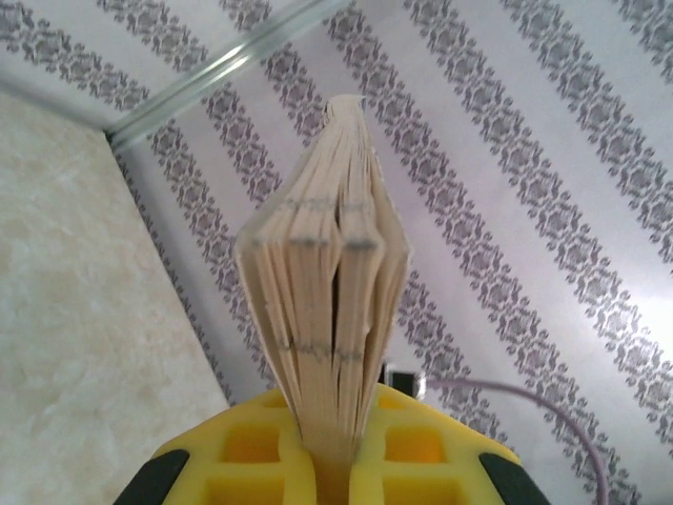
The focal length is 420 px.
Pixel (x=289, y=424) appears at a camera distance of 2.8 inches.
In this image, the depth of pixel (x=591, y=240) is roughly 25.6 inches.
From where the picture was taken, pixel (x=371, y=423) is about 2.9 inches away.
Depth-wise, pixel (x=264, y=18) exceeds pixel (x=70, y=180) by 5.2 inches.
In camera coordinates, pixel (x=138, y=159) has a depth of 31.9 inches.
